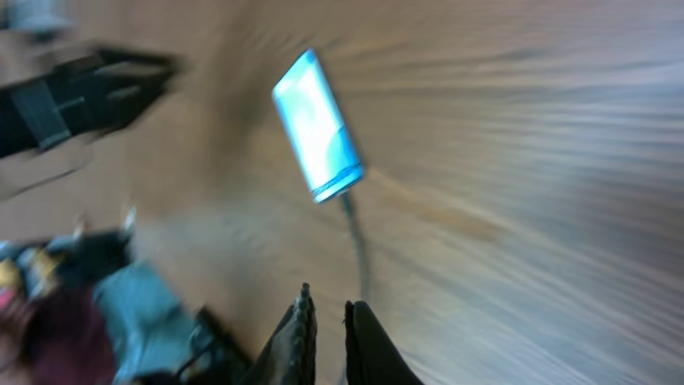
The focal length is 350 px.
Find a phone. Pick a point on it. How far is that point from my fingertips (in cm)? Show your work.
Where the fingertips would meet: pixel (338, 318), depth: about 9.5 cm
Phone: pixel (316, 127), depth: about 38.3 cm
Ahead = object depth - fingertip depth = 38.3 - 9.5 = 28.8 cm
Right of the fingertips: about -2.4 cm
Down from the fingertips: about -10.4 cm
Distance = sqrt(ahead^2 + right^2 + down^2) = sqrt(28.8^2 + (-2.4)^2 + (-10.4)^2) = 30.7 cm
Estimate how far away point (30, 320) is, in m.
0.961
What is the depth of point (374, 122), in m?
0.341
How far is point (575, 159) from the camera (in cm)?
23.2
